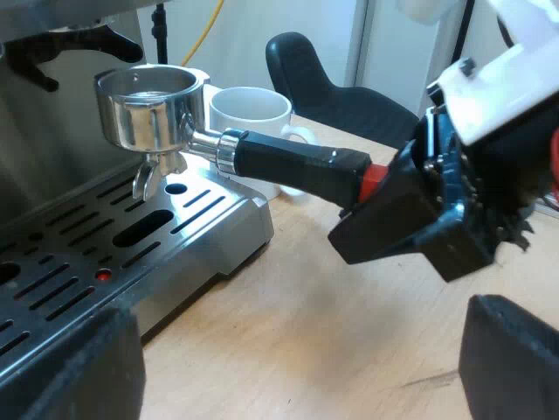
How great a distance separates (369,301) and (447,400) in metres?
0.102

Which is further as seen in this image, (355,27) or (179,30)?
(179,30)

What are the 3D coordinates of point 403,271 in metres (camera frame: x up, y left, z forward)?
(-0.044, -0.105, 0.480)

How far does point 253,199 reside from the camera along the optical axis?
0.455 meters

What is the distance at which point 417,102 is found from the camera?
1357 mm

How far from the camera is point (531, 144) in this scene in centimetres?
21.3

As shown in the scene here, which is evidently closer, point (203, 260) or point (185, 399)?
point (185, 399)

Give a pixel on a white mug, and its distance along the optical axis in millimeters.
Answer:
[249,109], 560 millimeters

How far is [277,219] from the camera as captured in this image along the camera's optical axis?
0.530m

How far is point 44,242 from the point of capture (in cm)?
38.3

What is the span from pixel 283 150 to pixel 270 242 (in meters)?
0.223

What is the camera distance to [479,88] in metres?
0.219

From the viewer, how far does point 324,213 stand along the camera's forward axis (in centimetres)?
54.4

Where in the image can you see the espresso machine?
(52, 166)

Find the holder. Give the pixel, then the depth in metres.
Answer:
(152, 105), 0.288 metres

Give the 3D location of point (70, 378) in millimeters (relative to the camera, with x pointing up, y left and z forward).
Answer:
(-25, 35, 86)

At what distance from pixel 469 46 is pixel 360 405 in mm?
1146

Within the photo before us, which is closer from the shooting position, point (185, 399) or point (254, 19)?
point (185, 399)

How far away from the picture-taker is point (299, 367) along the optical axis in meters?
0.382

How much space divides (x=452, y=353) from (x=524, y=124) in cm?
24.0
